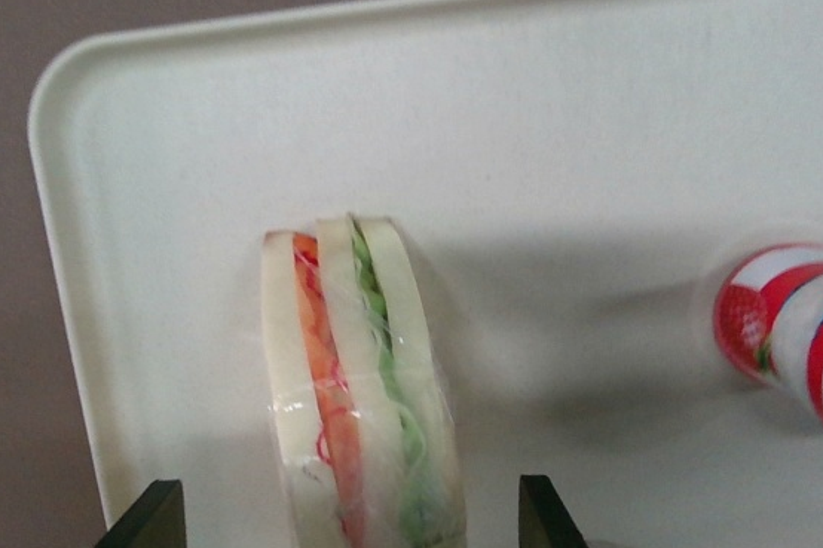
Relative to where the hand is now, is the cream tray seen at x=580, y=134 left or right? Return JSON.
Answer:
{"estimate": "right"}
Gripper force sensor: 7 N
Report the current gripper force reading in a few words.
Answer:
7 N
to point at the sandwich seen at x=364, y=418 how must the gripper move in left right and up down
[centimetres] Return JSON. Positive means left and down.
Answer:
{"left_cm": -1, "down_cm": -2}
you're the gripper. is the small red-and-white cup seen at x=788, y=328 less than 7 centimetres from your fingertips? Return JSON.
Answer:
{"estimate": false}
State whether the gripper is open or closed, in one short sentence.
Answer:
The gripper is open.
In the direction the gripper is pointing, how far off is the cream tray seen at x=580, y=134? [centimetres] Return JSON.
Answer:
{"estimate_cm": 5}
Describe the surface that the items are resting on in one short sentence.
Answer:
The items are on a cream tray with rounded corners and a raised rim.
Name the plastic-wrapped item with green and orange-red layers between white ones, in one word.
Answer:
Sandwich
